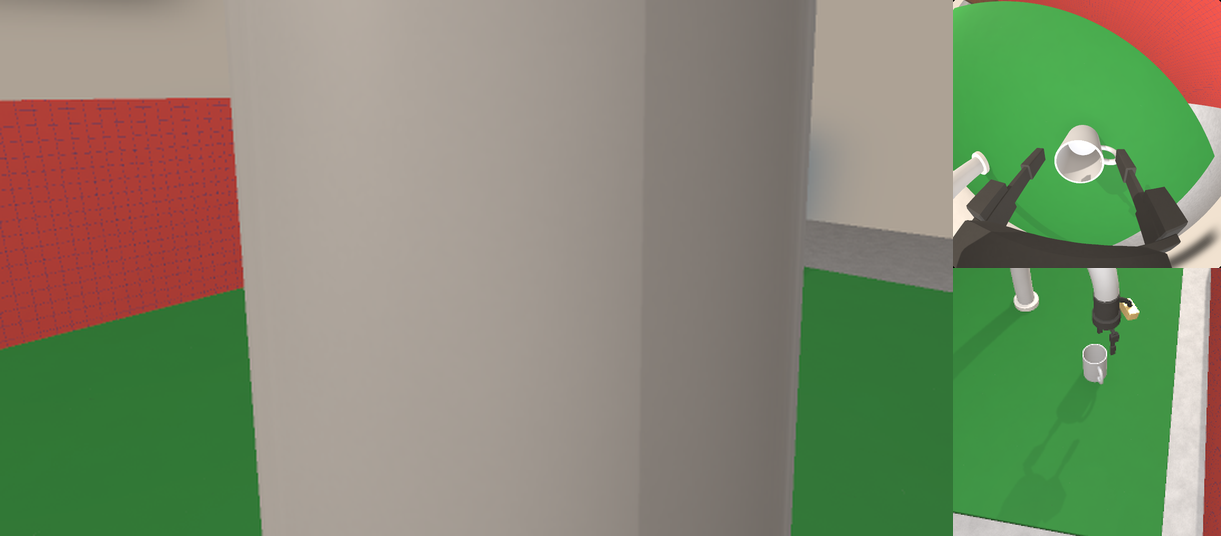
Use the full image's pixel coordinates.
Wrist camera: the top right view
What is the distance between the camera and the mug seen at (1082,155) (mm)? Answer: ~269 mm
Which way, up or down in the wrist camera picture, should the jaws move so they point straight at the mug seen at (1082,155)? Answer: down
